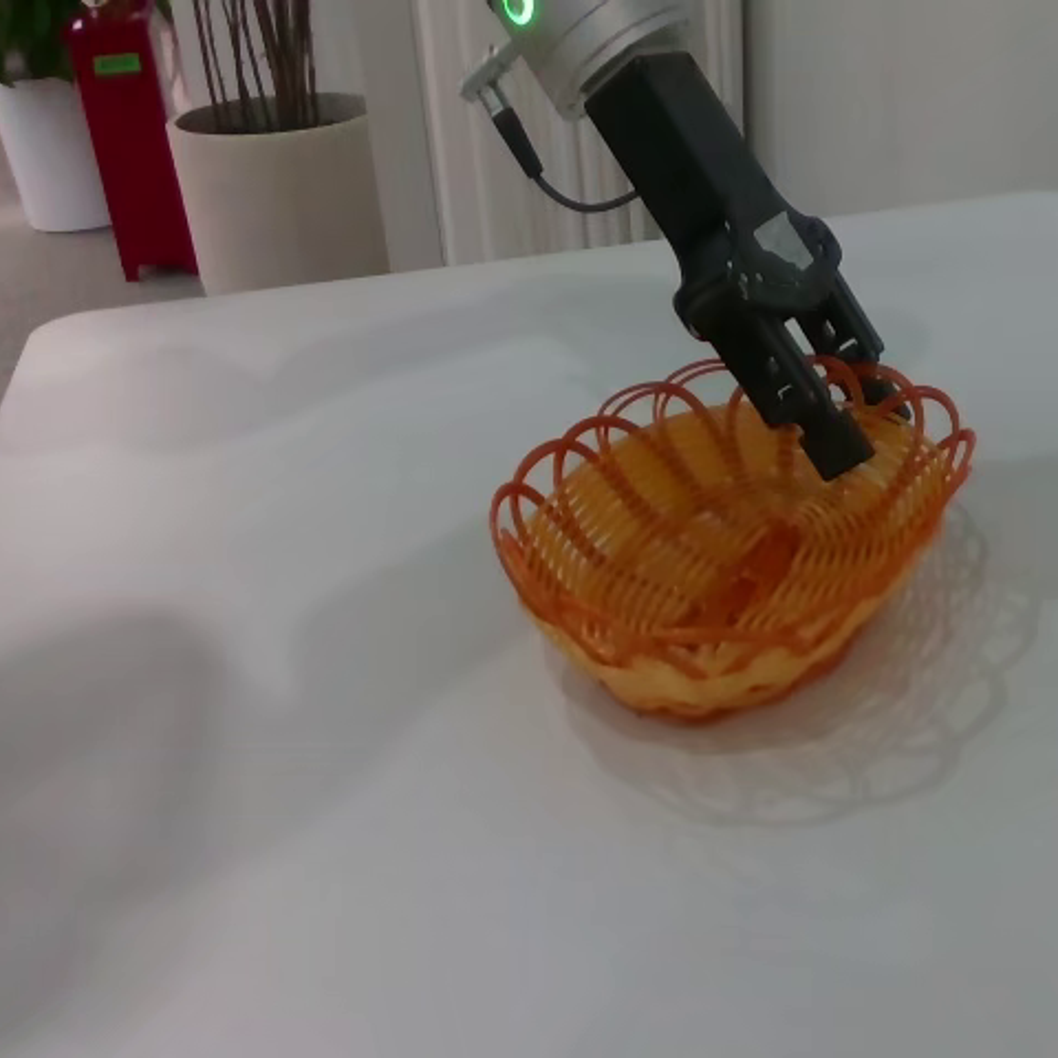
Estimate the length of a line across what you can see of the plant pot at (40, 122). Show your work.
Physical size ≈ 34.9 cm
Edges: (28, 80), (71, 231)
Size in pixels = √((71 − 28)² + (231 − 80)²) = 157 px
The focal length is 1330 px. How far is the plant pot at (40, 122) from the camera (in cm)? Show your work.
Depth = focal length × physical size ÷ size in pixels = 1330 × 34.9 ÷ 157 = 295.6 cm
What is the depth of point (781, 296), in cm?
38.5
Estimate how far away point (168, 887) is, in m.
0.318
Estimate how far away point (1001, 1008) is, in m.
0.274
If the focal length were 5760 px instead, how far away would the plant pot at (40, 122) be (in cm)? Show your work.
Depth = focal length × physical size ÷ size in pixels = 5760 × 34.9 ÷ 157 = 1280.4 cm
